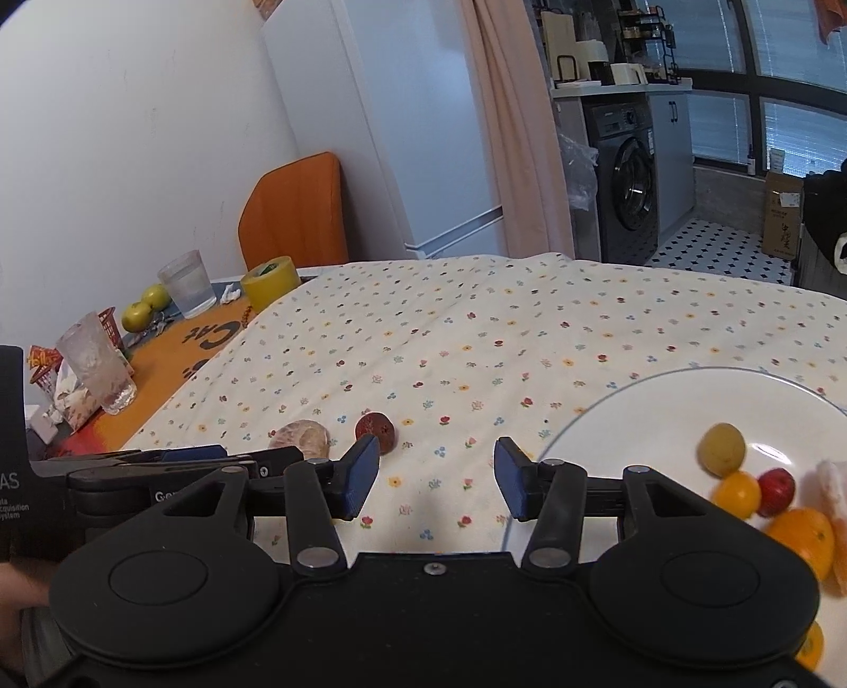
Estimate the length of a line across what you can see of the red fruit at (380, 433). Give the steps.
True size ≈ 2.8 cm
Edge pixels: (358, 420), (395, 443)
Size in the image = √((395 - 358)² + (443 - 420)²) = 44 px
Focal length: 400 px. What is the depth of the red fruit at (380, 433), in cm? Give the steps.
Distance from the camera = focal length · true size / size in the image = 400 · 2.8 / 44 = 25.5 cm
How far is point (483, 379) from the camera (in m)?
0.285
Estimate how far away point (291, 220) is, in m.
1.117
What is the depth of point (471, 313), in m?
0.353
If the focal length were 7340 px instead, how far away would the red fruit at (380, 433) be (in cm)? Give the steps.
Distance from the camera = focal length · true size / size in the image = 7340 · 2.8 / 44 = 467.1 cm
